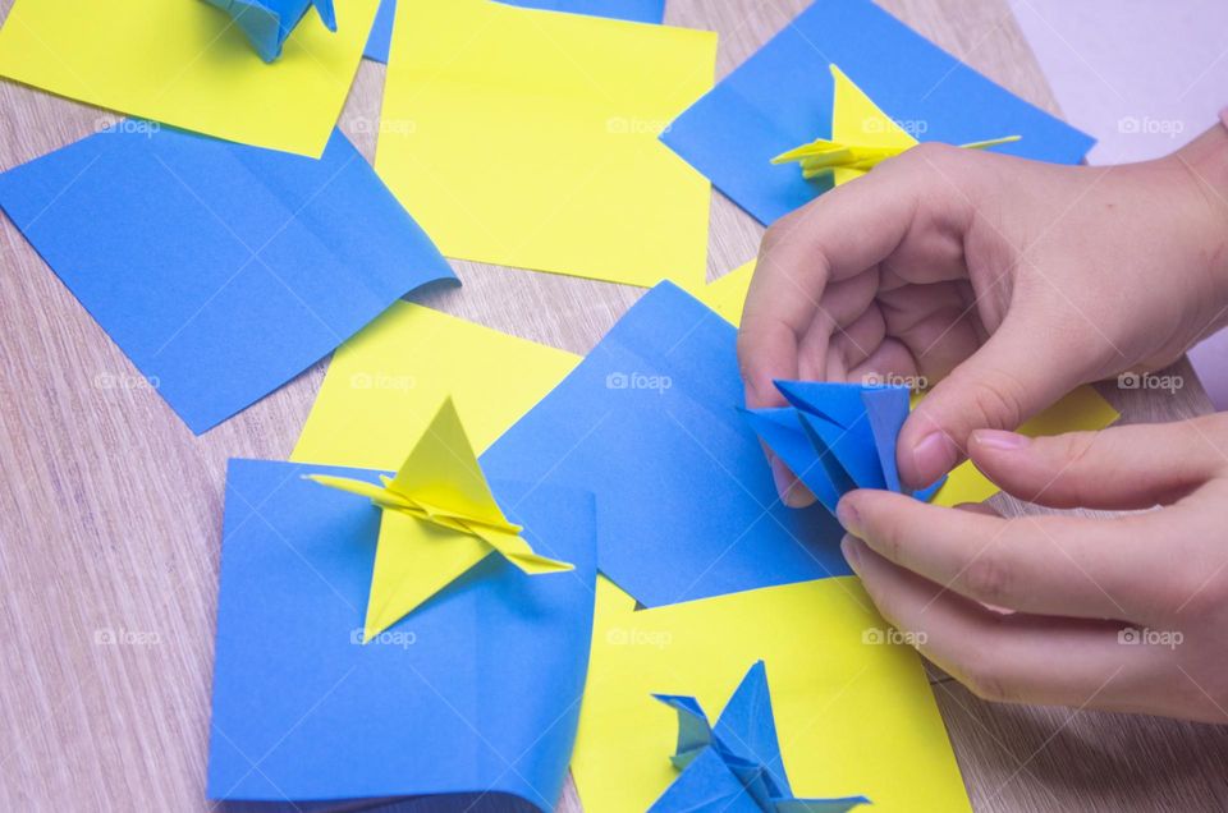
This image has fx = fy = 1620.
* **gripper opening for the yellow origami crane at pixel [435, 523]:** 6.2 centimetres
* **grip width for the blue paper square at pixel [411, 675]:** 8.1 centimetres
